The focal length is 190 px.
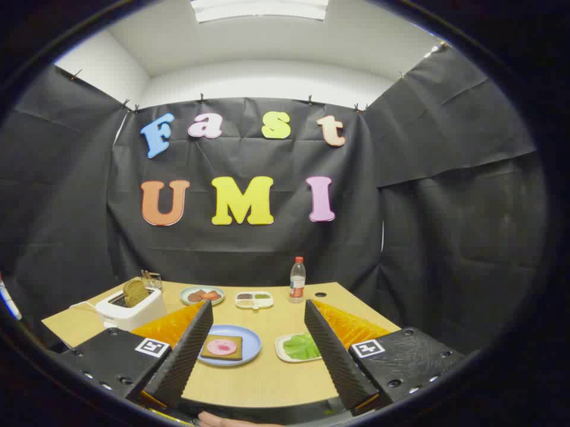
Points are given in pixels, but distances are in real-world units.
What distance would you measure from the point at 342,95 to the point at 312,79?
302 mm

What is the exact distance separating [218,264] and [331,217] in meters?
0.731

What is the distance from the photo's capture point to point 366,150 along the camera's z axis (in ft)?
3.790

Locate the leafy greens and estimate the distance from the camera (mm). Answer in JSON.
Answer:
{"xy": [301, 347], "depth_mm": 381}

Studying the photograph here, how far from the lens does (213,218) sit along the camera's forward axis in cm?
102.9

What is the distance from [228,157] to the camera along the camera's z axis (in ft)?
3.513

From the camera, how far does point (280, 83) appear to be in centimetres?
117.1

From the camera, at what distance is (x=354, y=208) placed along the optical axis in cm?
114.1

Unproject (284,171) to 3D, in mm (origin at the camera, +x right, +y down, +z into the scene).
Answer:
(-2, -289, 1130)

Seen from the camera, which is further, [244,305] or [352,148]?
[352,148]

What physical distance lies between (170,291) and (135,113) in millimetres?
1512

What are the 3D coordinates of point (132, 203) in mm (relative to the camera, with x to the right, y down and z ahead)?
(-931, -82, 895)

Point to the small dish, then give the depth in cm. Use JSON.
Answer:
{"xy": [202, 295], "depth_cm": 70.0}

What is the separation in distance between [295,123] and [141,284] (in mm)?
1298

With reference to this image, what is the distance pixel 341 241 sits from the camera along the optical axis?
3.765 ft

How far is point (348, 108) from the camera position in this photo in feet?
3.898

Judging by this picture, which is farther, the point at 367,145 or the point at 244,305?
the point at 367,145

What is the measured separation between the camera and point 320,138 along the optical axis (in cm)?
116.3

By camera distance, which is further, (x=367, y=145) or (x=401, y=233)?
(x=367, y=145)
